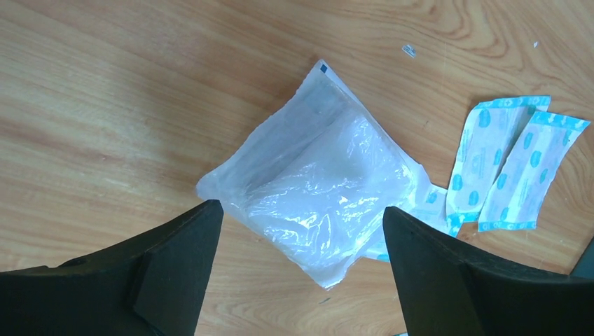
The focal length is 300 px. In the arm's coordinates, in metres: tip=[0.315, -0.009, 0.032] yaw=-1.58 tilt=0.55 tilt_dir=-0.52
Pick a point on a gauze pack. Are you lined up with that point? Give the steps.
Gauze pack: pixel (551, 132)
Where the gripper would land: (298, 203)
Error right in the picture ≈ 0.183 m
Error up in the picture ≈ 0.023 m
Picture right, in the arm's axes = (cos(yaw), sin(yaw)) = (cos(-1.58), sin(-1.58)) = (-0.009, -1.000)
Picture up, in the arm's axes = (-sin(yaw), cos(yaw)) = (1.000, -0.009)
Move = error right × picture right + error up × picture up = 0.183 × (-0.009, -1.000) + 0.023 × (1.000, -0.009) = (0.021, -0.183) m
New position = tip + move = (0.315, -0.009) + (0.021, -0.183) = (0.336, -0.192) m
Distance to move = √(0.021² + (-0.183)²) = 0.184 m
Lined up (within 0.02 m)? 0.184 ≥ 0.02, so no
